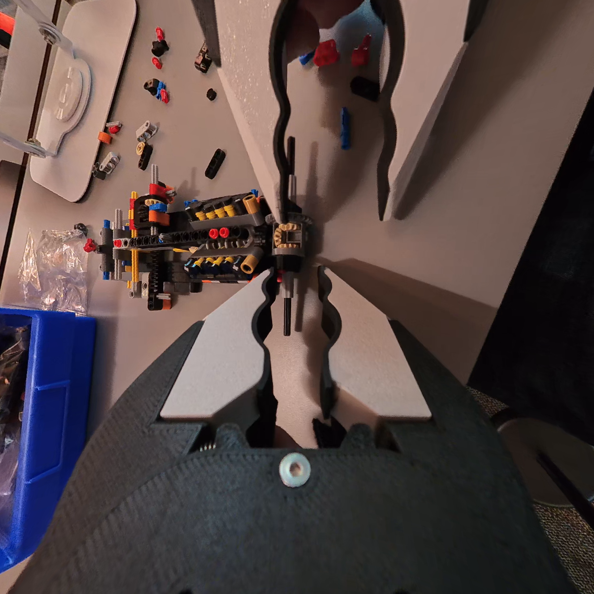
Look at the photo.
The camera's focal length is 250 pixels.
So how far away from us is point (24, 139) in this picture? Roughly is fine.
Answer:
0.37 meters
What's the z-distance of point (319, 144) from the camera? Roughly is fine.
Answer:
0.16 meters
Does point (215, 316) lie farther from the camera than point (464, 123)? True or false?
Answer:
False
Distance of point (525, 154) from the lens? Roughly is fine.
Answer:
0.11 meters
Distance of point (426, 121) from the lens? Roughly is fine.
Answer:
0.09 meters
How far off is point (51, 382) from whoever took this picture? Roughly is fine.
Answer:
0.21 meters
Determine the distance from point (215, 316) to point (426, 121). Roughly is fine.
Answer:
0.11 meters
